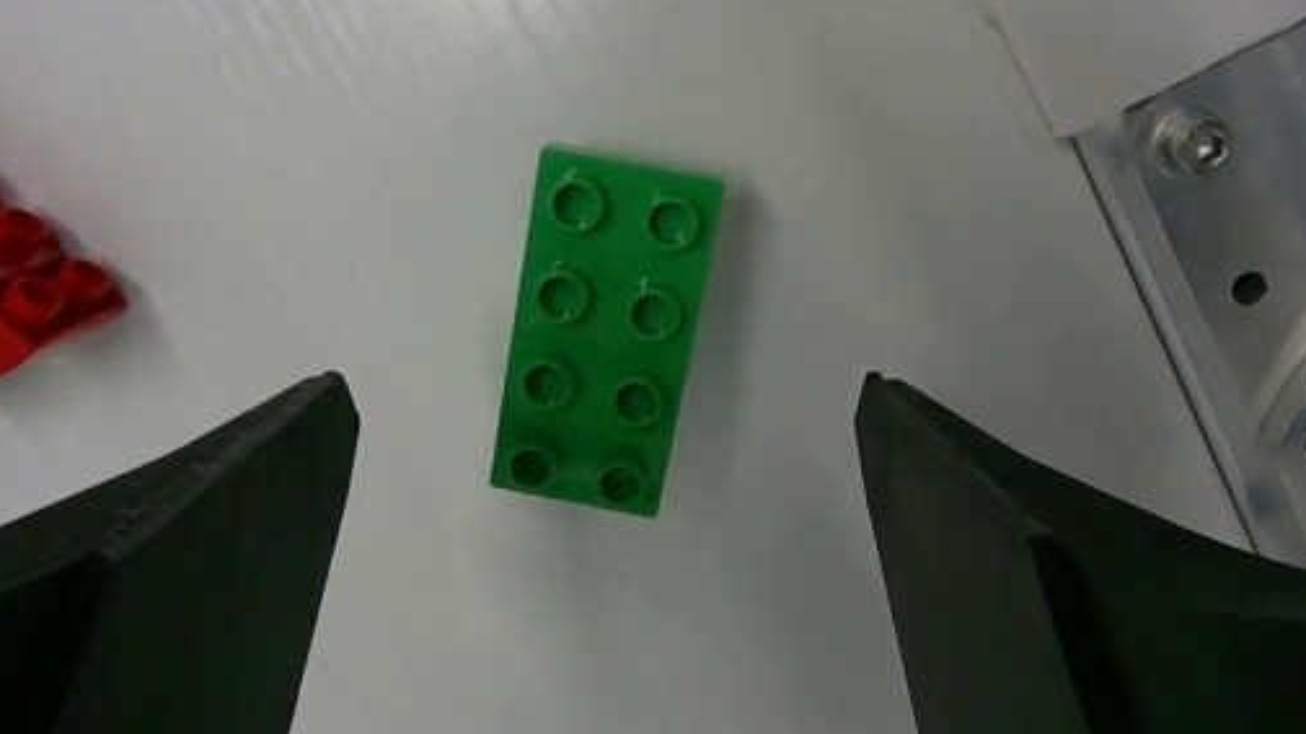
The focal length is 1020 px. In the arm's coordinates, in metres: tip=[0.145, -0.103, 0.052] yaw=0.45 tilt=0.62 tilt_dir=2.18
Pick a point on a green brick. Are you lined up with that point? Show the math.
Green brick: at (619, 249)
Going straight down, the gripper lands at: (627, 349)
Error right in the picture ≈ -0.002 m
Error up in the picture ≈ 0.017 m
Picture right, in the arm's axes = (cos(yaw), sin(yaw)) = (cos(0.45), sin(0.45)) = (0.900, 0.435)
Picture up, in the arm's axes = (-sin(yaw), cos(yaw)) = (-0.435, 0.900)
Move = error right * picture right + error up * picture up = -0.002 * (0.900, 0.435) + 0.017 * (-0.435, 0.900) = (-0.009, 0.014) m
Target = tip + move = (0.145, -0.103) + (-0.009, 0.014) = (0.136, -0.089) m
Distance to move = sqrt((-0.009)^2 + 0.014^2) = 0.017 m
Lined up (within 0.02 m)? 0.017 < 0.02, so yes
